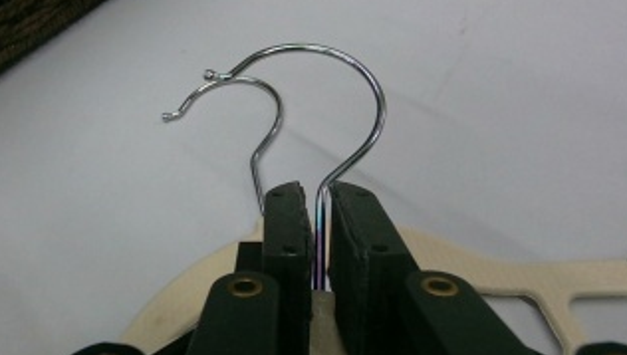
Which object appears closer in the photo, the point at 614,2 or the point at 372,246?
the point at 372,246

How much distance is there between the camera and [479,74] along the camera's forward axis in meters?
0.181

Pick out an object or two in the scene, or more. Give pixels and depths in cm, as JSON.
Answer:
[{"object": "metal hook", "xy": [381, 104], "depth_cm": 17.8}]

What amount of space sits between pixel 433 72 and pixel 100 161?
14.5 cm

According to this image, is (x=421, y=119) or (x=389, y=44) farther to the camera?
(x=389, y=44)

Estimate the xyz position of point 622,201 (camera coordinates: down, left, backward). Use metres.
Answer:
(0.008, -0.098, -0.145)

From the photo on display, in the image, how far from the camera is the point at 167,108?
0.624 ft

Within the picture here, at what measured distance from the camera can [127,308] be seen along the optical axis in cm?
14.0

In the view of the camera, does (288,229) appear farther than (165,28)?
No

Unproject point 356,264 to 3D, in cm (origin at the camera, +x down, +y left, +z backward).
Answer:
(1.6, -0.8, -8.0)

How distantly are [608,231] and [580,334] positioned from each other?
0.120ft

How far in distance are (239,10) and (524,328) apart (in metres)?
0.189

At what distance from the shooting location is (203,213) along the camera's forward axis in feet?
0.518

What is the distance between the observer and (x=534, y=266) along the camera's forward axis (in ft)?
0.438

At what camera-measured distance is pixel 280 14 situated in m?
0.217

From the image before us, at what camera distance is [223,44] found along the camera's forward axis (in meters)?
0.209

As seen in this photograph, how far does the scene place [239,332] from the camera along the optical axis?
59 mm

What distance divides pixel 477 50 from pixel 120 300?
0.172m
